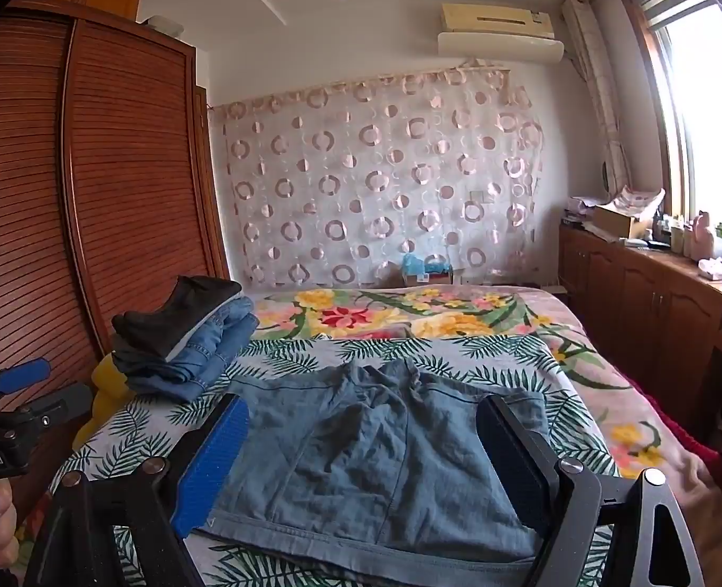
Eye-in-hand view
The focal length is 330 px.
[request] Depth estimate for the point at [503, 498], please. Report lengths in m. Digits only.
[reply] 0.219
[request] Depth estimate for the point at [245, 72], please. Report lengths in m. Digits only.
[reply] 1.980
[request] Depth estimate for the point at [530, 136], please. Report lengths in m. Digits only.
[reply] 1.789
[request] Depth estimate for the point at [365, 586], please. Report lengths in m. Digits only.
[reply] 0.165
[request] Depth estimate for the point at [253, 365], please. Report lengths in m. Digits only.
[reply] 0.511
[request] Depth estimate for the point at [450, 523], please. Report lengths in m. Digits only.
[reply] 0.209
